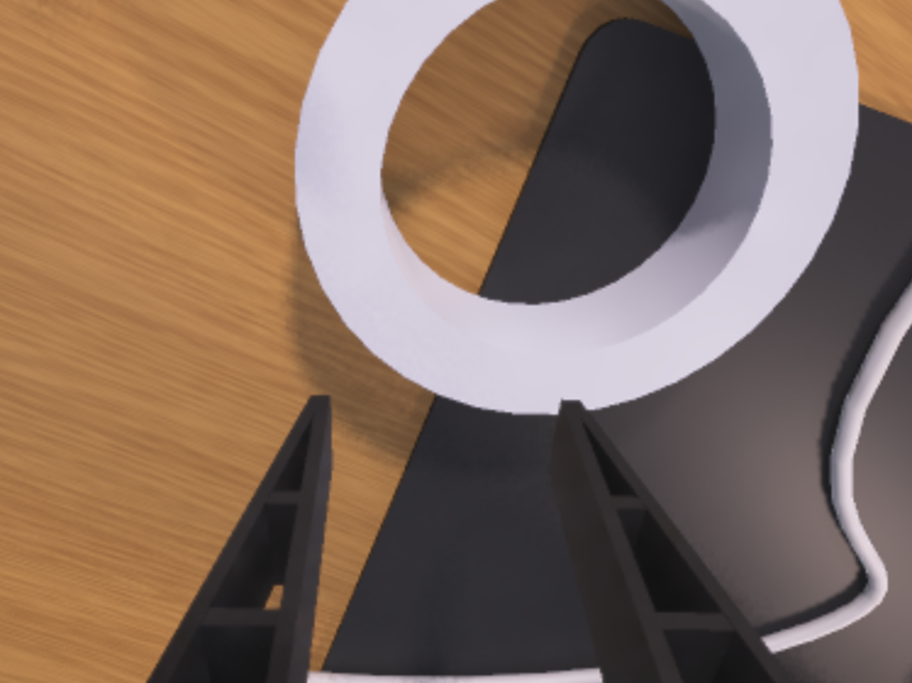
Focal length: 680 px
- After a 80 mm push forward along its pointing axis, is the end effector still shy of the roll of tape @ (742,198)?
- no
- After a 100 mm push forward along its pointing axis, is the end effector still shy of the point at (786,413)?
- no
- After a 100 mm push forward along its pointing axis, is the end effector still shy of the point at (718,371)?
- no
- I'm the arm. In my wrist camera, how far is the roll of tape @ (742,198) above or below where I'm pointing? No need to be exact.
- up 28 mm
- Q: lateral offset of the roll of tape @ (742,198) from the end effector's fingertips. No need to be exact.
- right 64 mm
- The point at (786,413) is on the left or the right of the end effector?
- right
